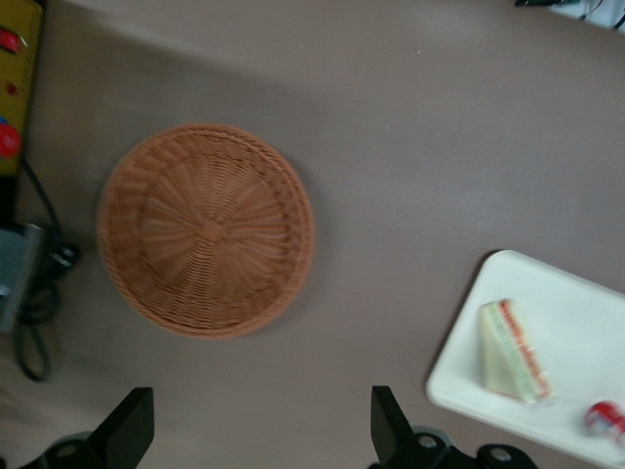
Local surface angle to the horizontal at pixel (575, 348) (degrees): 0
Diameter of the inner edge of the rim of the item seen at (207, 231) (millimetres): 278
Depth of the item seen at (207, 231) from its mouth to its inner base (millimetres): 41
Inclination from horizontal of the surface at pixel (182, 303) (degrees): 35
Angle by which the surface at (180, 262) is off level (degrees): 2
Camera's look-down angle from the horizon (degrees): 83
